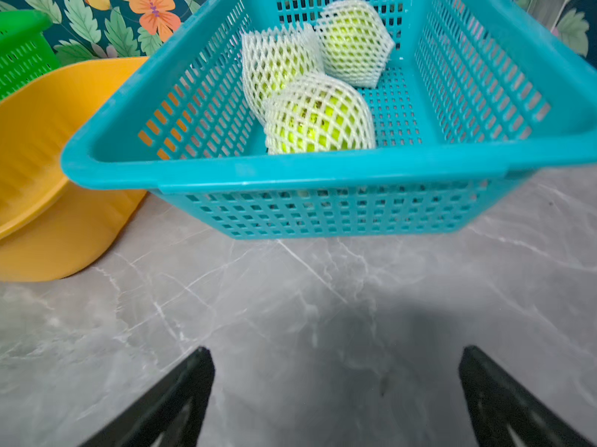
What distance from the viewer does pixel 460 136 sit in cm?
19.5

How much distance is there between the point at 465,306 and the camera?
155 mm

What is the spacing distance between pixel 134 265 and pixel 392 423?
0.220 m

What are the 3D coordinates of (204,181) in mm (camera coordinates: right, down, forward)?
(-38, -16, 110)

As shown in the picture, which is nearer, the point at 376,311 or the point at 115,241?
the point at 376,311

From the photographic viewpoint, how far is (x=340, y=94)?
0.167 meters

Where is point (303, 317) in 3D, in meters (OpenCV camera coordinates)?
(0.005, 0.060, 0.174)

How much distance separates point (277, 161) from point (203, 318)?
0.435ft

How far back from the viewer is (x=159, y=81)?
18.1 cm

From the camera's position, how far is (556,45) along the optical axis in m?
0.120

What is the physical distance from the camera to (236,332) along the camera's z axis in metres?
0.179

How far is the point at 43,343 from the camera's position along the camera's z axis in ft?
0.671

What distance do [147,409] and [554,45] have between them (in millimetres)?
237

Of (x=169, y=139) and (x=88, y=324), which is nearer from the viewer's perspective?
(x=169, y=139)

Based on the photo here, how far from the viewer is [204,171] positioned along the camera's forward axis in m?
0.113

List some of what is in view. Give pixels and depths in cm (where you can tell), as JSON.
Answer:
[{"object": "blue basket", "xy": [309, 170], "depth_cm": 10.2}, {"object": "yellow tub", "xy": [18, 239]}, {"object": "whitish foam nets", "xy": [276, 65]}]

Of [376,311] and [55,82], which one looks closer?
[376,311]

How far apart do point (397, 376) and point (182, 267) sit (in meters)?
0.176
